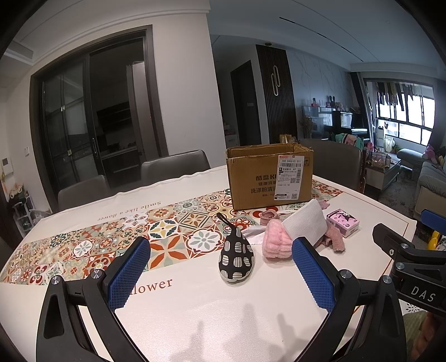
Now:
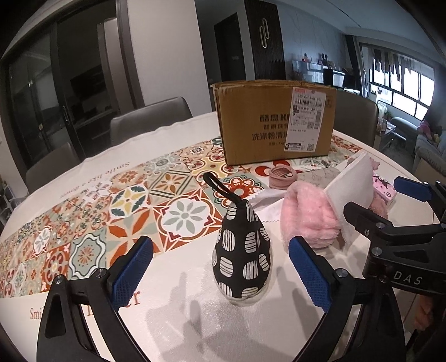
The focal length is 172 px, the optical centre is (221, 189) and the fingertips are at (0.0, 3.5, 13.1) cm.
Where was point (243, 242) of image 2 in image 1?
[234, 246]
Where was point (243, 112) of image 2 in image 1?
[244, 175]
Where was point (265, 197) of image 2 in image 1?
[254, 229]
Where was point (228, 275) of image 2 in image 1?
[226, 264]
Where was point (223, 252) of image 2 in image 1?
[224, 252]
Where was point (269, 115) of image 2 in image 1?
[262, 175]
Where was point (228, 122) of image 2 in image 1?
[234, 181]
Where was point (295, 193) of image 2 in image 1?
[268, 225]
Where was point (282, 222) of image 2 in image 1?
[263, 244]
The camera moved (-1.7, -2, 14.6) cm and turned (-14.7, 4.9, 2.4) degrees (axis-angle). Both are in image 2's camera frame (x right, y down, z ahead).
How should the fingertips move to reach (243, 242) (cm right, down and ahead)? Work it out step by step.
Same point in image 1: (234, 246)
Lens distortion: small
Corrected for the turn = (234, 246) rotated by (14.7, -4.9, -2.4) degrees = (220, 200)
Parallax in y = 200 - 242 = -42 px
Pixels from centre = 200 - 189 = 11 px
Depth = (focal length * move down - pixels from centre * move ahead) / parallax = (172 * (-2) - 11 * 14.6) / (-42) = (-344 - 160.6) / (-42) = -504.6 / (-42) = 12.0 cm
Right of the camera ~ 1.6 cm
Down from the camera ~ 3.9 cm
From the fingertips = (right, down, depth) - fingertips = (1.6, 3.9, 12.0) - (0.0, 3.5, 13.1) = (1.6, 0.4, -1.1) cm
Is that point where the fingertips would close? yes
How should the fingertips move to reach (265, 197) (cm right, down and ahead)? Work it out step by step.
Same point in image 1: (254, 229)
Lens distortion: small
Corrected for the turn = (254, 229) rotated by (14.7, -4.9, -2.4) degrees = (239, 183)
Parallax in x = 239 - 265 = -26 px
Pixels from centre = 239 - 221 = 18 px
Depth = (focal length * move right - pixels from centre * move ahead) / parallax = (172 * (-1.7) - 18 * 14.6) / (-26) = (-292.4 - 262.8) / (-26) = -555.2 / (-26) = 21.4 cm
Right of the camera ~ 5.6 cm
Down from the camera ~ 1.0 cm
From the fingertips = (right, down, depth) - fingertips = (5.6, 1.0, 21.4) - (0.0, 3.5, 13.1) = (5.6, -2.5, 8.3) cm
Is that point where the fingertips would close? no
